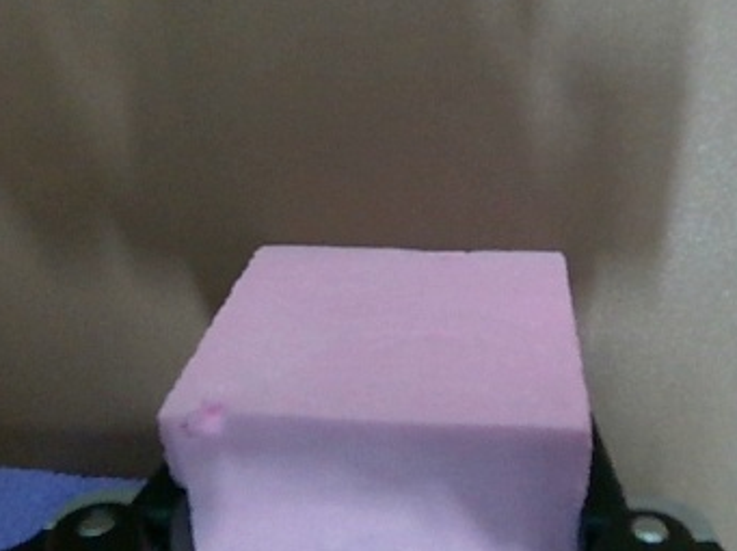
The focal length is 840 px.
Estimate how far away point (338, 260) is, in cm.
16.5
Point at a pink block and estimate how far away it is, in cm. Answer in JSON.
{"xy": [374, 418], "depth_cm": 11.5}
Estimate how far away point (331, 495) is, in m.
0.117
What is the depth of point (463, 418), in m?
0.114
